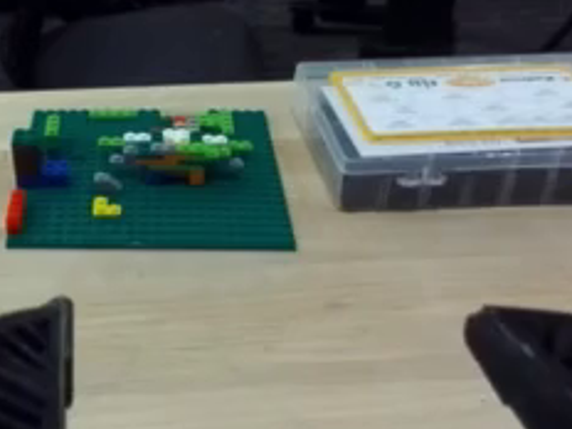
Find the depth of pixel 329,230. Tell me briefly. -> Close to 52.8cm.
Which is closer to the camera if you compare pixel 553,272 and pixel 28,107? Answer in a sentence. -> That would be pixel 553,272.
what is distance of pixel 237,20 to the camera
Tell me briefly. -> Looks like 185.5cm.
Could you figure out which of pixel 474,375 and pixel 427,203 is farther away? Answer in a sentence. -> It would be pixel 427,203.
